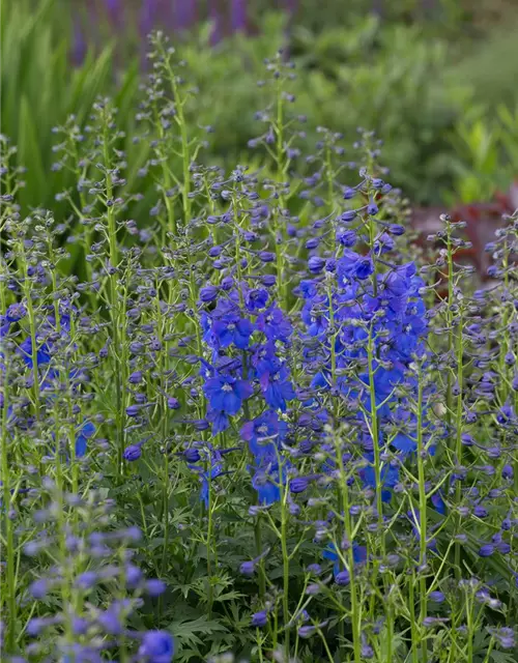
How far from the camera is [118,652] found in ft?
8.01

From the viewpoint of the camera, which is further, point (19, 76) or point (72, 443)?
point (19, 76)

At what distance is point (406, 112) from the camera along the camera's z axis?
8367 millimetres

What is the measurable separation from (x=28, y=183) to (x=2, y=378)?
2667 millimetres

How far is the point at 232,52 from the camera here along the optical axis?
10117 millimetres

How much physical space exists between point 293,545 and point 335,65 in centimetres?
816

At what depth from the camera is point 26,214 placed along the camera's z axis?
15.5 ft

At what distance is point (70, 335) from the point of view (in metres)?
2.56

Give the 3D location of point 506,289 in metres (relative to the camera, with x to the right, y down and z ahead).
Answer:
(0.68, -0.12, 2.80)

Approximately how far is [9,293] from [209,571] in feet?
5.27

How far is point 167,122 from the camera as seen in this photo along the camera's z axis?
11.5 feet

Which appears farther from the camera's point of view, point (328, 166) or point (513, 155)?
point (513, 155)

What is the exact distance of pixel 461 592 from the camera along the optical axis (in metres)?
2.51

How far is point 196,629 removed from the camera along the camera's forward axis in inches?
93.0

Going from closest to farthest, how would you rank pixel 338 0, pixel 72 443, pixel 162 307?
1. pixel 72 443
2. pixel 162 307
3. pixel 338 0

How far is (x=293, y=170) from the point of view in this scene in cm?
809

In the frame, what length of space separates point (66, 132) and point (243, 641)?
193 centimetres

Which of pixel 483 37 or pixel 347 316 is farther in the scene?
pixel 483 37

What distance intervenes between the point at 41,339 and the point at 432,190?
21.0 ft

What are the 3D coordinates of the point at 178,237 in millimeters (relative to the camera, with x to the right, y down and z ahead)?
(-199, -232, 2518)

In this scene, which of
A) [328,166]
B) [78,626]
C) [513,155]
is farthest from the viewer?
[513,155]

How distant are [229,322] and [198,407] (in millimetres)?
416

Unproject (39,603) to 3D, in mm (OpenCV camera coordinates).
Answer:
(-527, 654, 2443)
